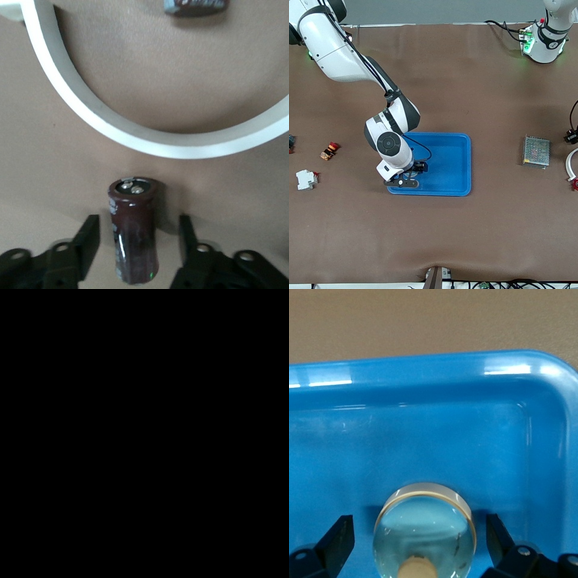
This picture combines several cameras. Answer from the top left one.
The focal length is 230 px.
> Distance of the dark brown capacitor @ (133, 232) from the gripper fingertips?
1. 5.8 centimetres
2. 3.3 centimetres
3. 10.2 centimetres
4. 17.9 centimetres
2
